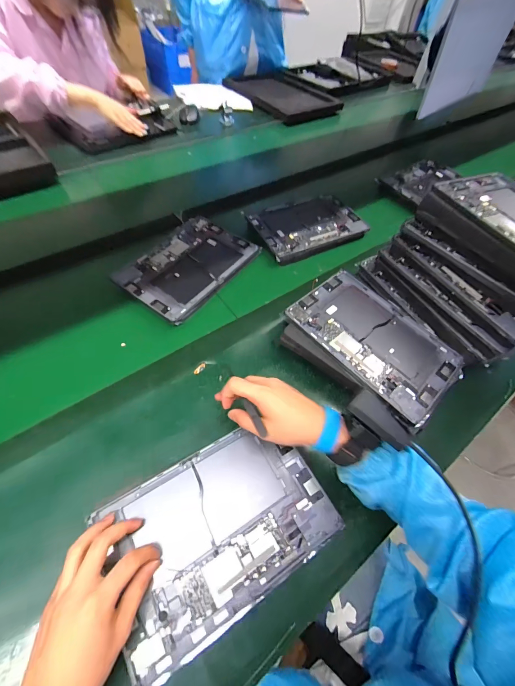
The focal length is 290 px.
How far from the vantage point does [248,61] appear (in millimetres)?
1139

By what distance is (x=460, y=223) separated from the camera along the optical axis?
1.391ft

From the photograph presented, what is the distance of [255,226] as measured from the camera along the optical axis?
2.144 ft

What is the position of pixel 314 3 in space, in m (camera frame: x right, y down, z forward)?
(0.291, -1.744, 1.503)

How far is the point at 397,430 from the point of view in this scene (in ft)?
1.008

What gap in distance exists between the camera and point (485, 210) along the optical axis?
1.360 feet

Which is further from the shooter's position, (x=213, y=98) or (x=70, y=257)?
(x=213, y=98)

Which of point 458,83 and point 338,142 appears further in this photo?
point 338,142

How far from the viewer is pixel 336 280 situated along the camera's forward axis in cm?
53.6

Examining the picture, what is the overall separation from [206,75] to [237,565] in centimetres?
158.6

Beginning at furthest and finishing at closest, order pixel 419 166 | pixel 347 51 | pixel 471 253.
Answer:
pixel 347 51 > pixel 419 166 > pixel 471 253

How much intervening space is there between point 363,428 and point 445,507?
4.33 inches

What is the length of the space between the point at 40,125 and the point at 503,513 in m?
1.370

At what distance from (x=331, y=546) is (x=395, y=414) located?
0.627 feet

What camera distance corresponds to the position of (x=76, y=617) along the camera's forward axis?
0.817 feet

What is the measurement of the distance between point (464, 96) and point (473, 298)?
88.3 cm

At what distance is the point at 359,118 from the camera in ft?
4.021

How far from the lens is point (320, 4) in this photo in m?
1.503

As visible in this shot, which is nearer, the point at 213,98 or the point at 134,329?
the point at 134,329

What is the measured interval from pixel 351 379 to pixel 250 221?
43.1 centimetres

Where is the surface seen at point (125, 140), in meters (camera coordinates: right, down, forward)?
(-0.385, -0.592, 0.855)

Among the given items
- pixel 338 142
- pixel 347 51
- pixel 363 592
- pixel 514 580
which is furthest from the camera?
pixel 347 51

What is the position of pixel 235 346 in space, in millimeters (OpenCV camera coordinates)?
(-38, 6, 508)
